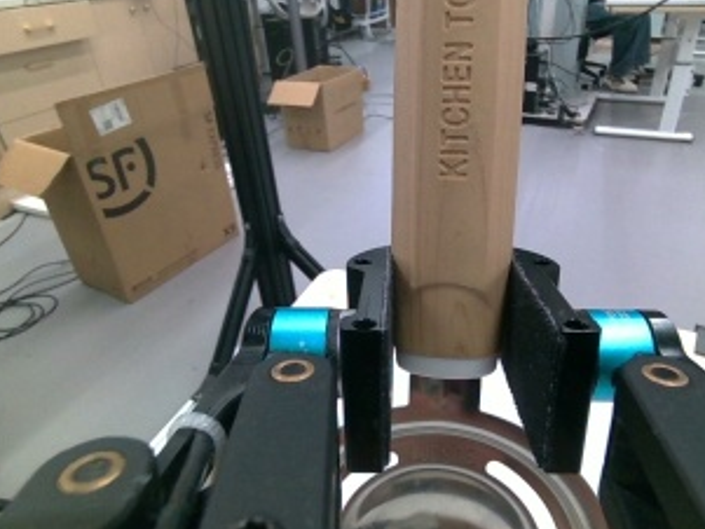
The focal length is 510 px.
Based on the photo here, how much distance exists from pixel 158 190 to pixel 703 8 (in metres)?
2.559

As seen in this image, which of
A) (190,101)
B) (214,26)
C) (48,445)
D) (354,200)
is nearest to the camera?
(214,26)

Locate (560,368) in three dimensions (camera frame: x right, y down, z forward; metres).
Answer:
(0.028, 0.014, 0.067)

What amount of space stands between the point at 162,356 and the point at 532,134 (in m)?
2.401

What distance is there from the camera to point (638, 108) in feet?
10.638

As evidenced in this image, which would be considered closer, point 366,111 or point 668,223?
point 668,223

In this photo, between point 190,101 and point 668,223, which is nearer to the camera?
point 190,101

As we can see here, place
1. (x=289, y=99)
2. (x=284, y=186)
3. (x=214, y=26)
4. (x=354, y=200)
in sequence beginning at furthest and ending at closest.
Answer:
1. (x=289, y=99)
2. (x=284, y=186)
3. (x=354, y=200)
4. (x=214, y=26)

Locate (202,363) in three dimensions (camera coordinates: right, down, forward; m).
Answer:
(-0.412, 0.277, 1.451)

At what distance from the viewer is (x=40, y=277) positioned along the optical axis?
6.263 feet

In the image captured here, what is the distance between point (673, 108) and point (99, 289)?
3.012 metres

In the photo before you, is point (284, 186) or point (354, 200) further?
point (284, 186)

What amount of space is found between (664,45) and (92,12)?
356.6 cm

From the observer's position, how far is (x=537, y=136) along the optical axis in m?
2.910

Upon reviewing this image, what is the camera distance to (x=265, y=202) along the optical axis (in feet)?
4.467

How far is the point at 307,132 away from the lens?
9.200ft

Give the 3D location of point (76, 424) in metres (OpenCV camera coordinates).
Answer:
(-0.672, 0.393, 1.300)

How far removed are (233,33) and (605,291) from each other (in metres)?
1.331

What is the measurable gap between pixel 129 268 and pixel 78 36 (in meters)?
1.399

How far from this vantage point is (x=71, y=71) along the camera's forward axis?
2.454 metres

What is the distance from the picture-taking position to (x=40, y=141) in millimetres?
1572

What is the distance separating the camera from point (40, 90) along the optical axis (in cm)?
236.2

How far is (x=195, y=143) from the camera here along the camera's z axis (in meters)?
1.772
